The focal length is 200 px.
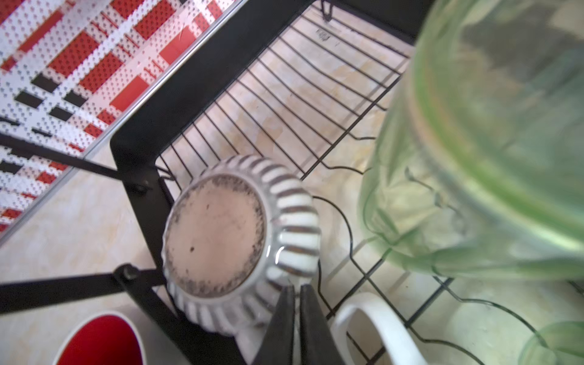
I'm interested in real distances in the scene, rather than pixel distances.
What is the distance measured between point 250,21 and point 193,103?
98mm

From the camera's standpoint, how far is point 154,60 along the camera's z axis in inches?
13.67

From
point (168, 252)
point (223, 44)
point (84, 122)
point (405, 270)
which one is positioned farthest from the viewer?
point (84, 122)

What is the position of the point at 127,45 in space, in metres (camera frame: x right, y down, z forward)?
(-0.259, -0.195, 0.315)

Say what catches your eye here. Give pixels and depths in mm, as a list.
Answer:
- red-inside mug (100, 342): 154 mm
- ribbed mug (240, 240): 105 mm

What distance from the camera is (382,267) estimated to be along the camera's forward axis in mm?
156

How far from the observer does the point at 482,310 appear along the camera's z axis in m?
0.134

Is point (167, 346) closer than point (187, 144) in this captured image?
Yes

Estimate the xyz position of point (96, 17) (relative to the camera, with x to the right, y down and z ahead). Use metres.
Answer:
(-0.269, -0.206, 0.277)

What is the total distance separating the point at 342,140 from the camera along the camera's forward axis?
0.608 feet

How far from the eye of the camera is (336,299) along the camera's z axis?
0.524 ft

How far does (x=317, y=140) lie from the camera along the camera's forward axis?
7.70 inches

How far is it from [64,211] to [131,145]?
20.8 centimetres

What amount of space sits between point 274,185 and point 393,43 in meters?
0.192

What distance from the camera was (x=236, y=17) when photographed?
19.9 centimetres

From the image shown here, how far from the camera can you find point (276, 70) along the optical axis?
23.8 cm

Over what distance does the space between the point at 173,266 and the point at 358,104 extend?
190 mm
